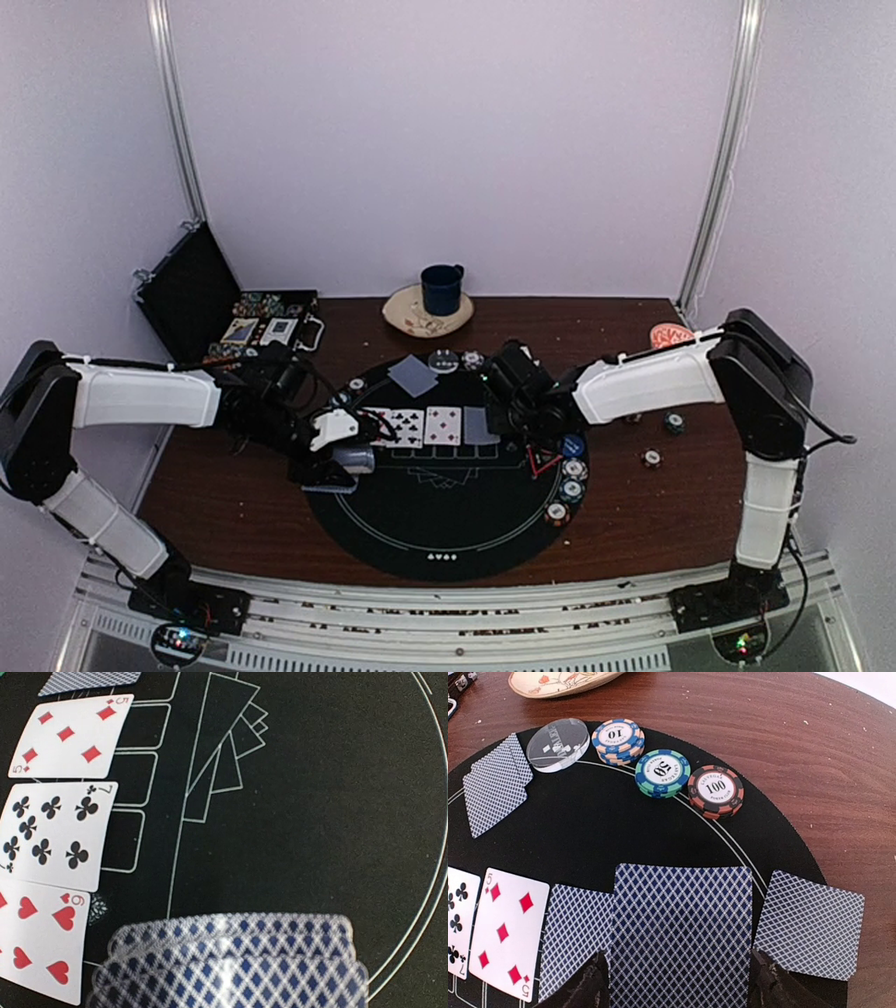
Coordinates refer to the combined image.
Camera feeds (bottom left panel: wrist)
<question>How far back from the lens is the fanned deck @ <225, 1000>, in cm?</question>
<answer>4.9 centimeters</answer>
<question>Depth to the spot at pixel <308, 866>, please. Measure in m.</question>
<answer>0.142 meters</answer>
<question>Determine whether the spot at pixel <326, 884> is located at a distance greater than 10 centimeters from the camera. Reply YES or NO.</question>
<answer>YES</answer>
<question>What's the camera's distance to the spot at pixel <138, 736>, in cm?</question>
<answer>17.3 centimeters</answer>
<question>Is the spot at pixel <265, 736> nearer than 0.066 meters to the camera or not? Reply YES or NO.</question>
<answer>NO</answer>
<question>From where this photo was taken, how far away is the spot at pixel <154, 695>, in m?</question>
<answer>0.180 meters</answer>
